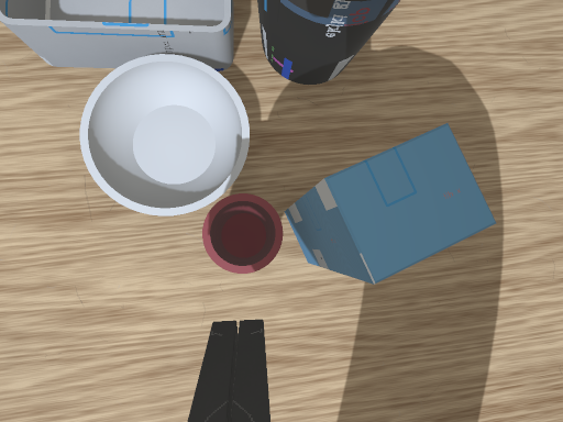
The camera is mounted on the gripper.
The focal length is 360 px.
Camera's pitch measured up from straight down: 7 degrees
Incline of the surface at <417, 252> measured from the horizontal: 1 degree
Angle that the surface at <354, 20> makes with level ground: 85 degrees
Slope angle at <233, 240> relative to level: 0 degrees
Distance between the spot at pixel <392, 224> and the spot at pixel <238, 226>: 12.3 cm
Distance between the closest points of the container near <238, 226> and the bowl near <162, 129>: 0.6 cm
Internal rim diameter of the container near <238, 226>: 3.0 cm
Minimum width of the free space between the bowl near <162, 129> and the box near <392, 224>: 3.3 cm
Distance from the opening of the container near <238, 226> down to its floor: 5.2 cm
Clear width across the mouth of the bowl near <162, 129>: 8.1 cm
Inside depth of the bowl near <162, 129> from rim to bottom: 2.2 cm
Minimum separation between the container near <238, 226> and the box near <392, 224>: 1.1 cm
